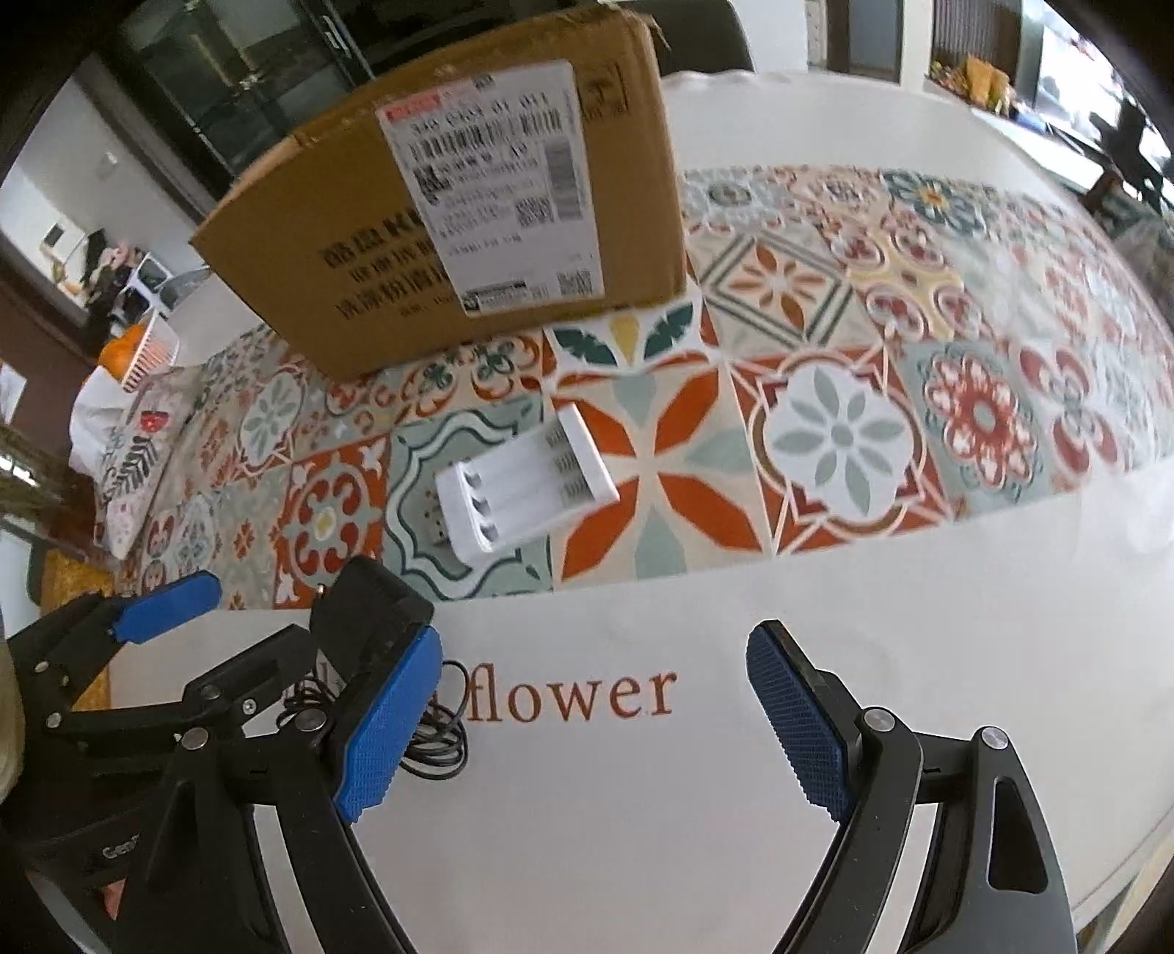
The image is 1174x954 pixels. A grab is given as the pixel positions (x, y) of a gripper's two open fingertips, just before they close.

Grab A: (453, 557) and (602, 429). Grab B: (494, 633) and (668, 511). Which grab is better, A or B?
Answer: A

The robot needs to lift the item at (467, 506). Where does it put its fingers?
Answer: [[441, 522], [619, 457]]

